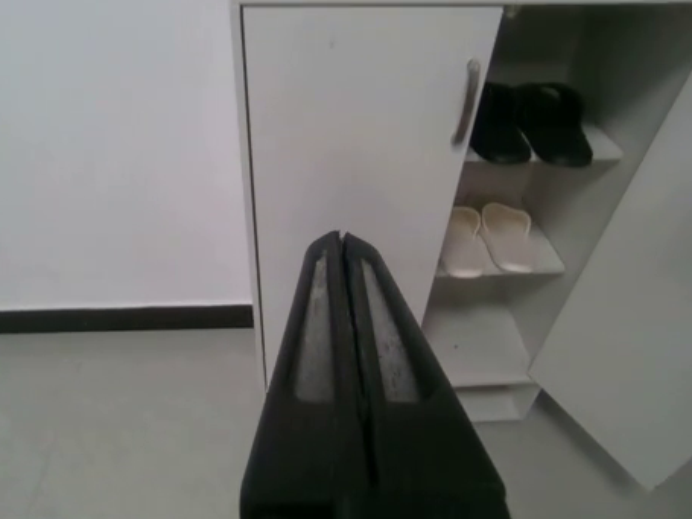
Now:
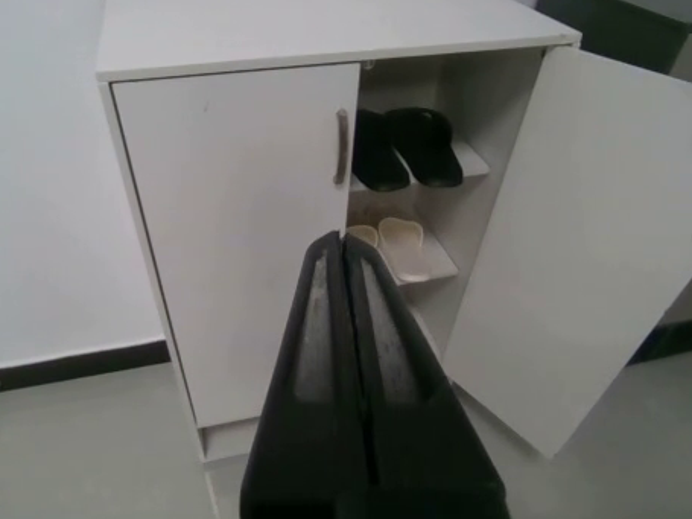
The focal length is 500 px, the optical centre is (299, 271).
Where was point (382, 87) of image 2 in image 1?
[513, 60]
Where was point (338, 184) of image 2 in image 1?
[455, 146]
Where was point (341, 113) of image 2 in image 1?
[473, 65]
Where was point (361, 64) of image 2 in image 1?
[504, 9]
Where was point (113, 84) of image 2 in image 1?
[244, 7]
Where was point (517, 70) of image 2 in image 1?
[678, 40]
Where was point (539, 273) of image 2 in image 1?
[669, 274]
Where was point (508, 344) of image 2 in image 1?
[617, 353]
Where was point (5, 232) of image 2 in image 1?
[113, 174]
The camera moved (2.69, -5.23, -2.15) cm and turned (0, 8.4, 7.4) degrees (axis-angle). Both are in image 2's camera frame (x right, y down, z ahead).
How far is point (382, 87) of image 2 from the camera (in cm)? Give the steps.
Same point in image 1: (513, 60)
Lens distortion: small
With the camera's turn undone = (513, 60) rotated by (0, -8.4, -7.4) degrees = (404, 50)
Shift in y = 50 - 87 = -37 px
Pixels from centre = 50 - 271 = -221 px
Depth = (focal length × move down - pixels from centre × move ahead) / shift = (500 × (-5.23) - (-221) × (-2.15)) / (-37) = (-2615 - 475.15) / (-37) = -3090.15 / (-37) = 83.5 cm
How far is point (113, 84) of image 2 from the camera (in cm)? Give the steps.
Same point in image 1: (244, 7)
Lens distortion: small
With the camera's turn undone = (244, 7) rotated by (0, -8.4, -7.4) degrees = (133, 13)
Shift in y = 13 - 84 = -71 px
Pixels from centre = 13 - 271 = -258 px
Depth = (focal length × move down - pixels from centre × move ahead) / shift = (500 × (-5.23) - (-258) × (-2.15)) / (-71) = (-2615 - 554.7) / (-71) = -3169.7 / (-71) = 44.6 cm
